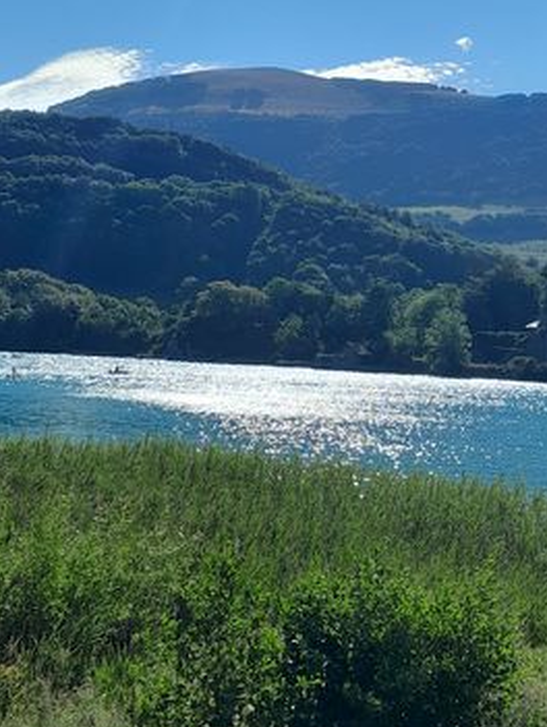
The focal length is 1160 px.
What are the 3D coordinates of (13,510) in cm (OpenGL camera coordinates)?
(-394, -221, -1766)

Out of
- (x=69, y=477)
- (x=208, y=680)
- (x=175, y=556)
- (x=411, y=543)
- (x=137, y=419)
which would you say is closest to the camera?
(x=208, y=680)

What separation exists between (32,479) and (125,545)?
7036mm

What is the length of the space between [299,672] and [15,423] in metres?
53.3

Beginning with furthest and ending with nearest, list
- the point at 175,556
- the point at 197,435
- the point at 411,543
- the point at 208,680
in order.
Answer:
1. the point at 197,435
2. the point at 411,543
3. the point at 175,556
4. the point at 208,680

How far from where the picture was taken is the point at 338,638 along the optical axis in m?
9.13

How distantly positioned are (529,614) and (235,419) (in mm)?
60662

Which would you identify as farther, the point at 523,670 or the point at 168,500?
the point at 168,500

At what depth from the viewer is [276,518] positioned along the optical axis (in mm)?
19321

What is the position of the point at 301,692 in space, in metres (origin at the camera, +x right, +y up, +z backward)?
(0.20, -2.44, -8.80)

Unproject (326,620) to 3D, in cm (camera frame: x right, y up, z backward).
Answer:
(41, -200, -923)

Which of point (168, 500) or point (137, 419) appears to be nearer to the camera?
point (168, 500)

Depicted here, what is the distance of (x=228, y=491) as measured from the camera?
22.0m

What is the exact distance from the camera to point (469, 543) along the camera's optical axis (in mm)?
19897

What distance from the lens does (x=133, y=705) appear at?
900 centimetres

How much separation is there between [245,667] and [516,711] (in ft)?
7.27

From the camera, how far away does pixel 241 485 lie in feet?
75.7

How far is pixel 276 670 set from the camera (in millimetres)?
8834

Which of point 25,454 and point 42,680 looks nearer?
point 42,680

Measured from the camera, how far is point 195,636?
9.46 metres

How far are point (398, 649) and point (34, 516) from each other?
8.93 meters

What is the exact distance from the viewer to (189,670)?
8.81 metres

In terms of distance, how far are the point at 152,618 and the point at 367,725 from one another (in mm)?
4123
